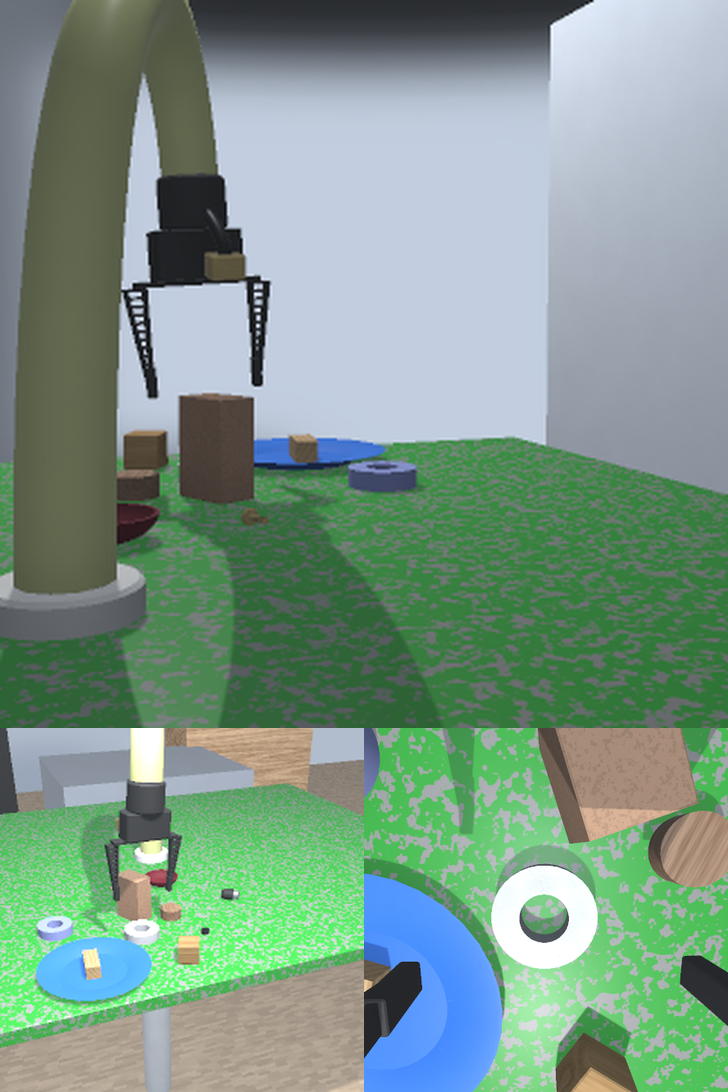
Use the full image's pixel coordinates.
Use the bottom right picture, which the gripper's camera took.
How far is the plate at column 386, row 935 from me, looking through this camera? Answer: Approximately 8.2 inches
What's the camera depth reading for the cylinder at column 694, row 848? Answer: Approximately 7.1 inches
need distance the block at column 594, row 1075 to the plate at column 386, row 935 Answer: Approximately 6.8 inches
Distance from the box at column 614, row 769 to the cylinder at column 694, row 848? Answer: Approximately 4.0 inches
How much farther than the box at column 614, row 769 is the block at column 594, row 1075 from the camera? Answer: Approximately 3.6 inches
